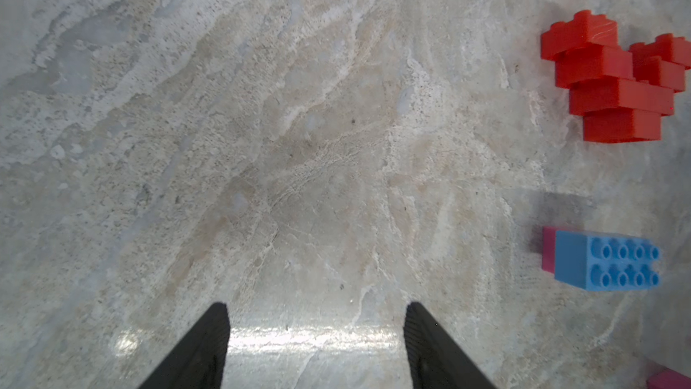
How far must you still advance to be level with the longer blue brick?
approximately 7 centimeters

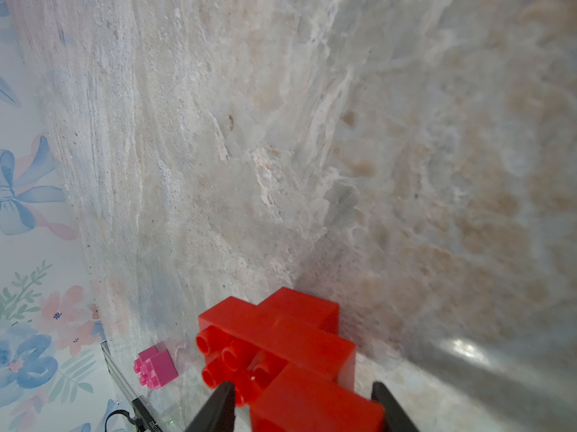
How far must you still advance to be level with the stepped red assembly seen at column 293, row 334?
approximately 1 centimeter

